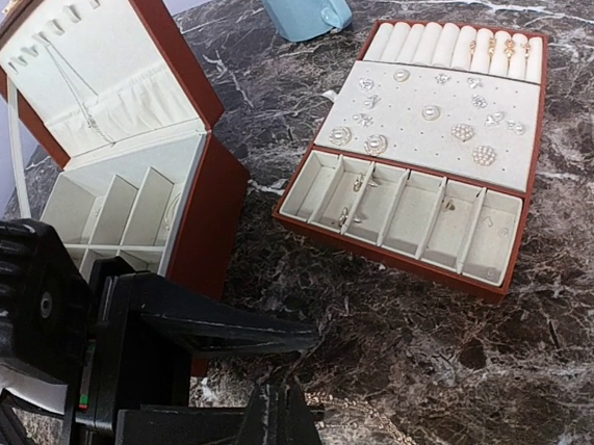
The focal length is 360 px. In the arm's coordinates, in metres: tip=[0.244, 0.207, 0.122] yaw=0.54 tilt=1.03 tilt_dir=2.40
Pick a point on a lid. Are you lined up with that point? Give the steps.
Lid: at (94, 52)
Where the gripper would land if lowered straight down: (363, 398)
Gap right in the picture ~ -0.151 m
Gap up in the picture ~ 0.240 m
Picture right, in the arm's axes = (cos(yaw), sin(yaw)) = (cos(0.54), sin(0.54)) = (0.858, 0.514)
Picture up, in the arm's axes = (-sin(yaw), cos(yaw)) = (-0.514, 0.858)
Move = gap right * picture right + gap up * picture up = -0.151 * (0.858, 0.514) + 0.240 * (-0.514, 0.858) = (-0.253, 0.128) m
New position = tip + move = (0.244, 0.207) + (-0.253, 0.128) = (-0.009, 0.335) m
Length of the move = sqrt((-0.253)**2 + 0.128**2) = 0.284 m
Lined up (within 0.02 m)? 0.284 >= 0.02, so no
